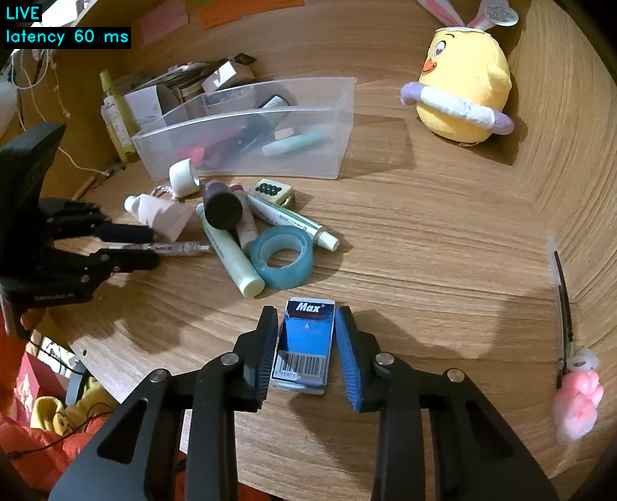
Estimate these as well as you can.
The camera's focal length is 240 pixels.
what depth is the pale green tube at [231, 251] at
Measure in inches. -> 6.0
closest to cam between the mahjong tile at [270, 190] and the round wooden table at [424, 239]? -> round wooden table
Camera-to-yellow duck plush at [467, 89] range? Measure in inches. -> 6.6
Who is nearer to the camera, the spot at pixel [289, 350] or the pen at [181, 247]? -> spot at pixel [289, 350]
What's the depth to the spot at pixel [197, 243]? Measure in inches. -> 7.0
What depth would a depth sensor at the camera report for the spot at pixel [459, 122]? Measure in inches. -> 7.8
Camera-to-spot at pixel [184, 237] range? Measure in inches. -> 7.6
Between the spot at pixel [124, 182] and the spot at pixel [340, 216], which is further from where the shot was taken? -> spot at pixel [124, 182]
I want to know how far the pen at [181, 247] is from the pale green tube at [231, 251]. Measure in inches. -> 2.1
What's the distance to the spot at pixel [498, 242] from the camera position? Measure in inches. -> 5.8
